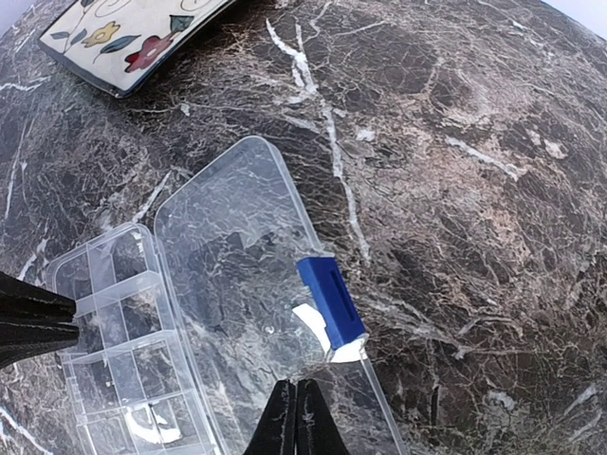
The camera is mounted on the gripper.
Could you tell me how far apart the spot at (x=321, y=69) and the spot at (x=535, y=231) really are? approximately 13.9 centimetres
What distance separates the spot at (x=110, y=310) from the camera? approximately 13.8 centimetres
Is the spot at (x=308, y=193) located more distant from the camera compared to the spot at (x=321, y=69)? no
